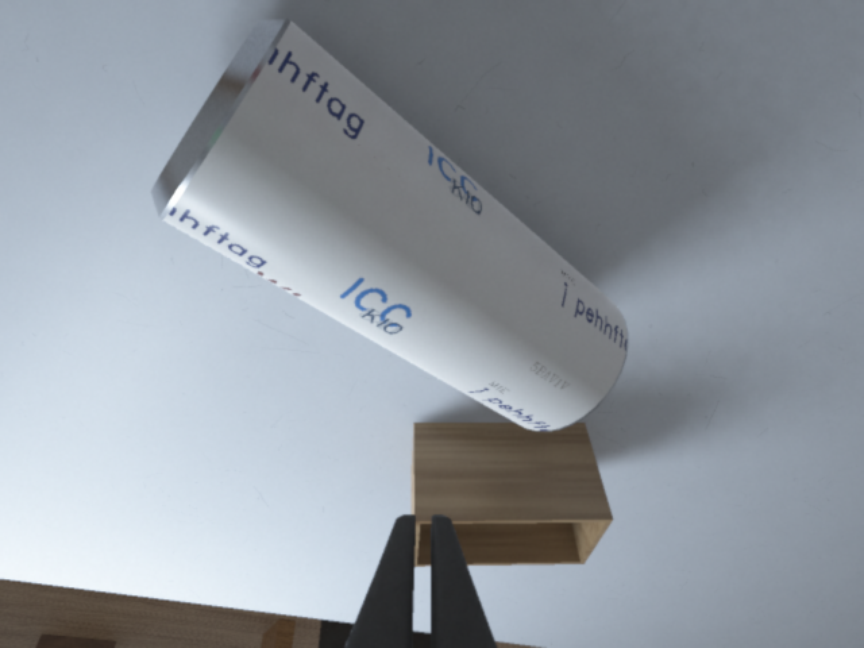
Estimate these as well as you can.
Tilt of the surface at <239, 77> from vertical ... 27 degrees
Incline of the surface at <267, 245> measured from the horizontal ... 9 degrees
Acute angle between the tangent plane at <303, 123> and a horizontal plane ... 49 degrees
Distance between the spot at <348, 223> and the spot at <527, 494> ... 0.161 m
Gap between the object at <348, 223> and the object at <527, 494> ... 0.055 m
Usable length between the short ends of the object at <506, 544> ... 0.079 m
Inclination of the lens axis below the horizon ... 46 degrees
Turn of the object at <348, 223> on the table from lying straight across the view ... 43 degrees
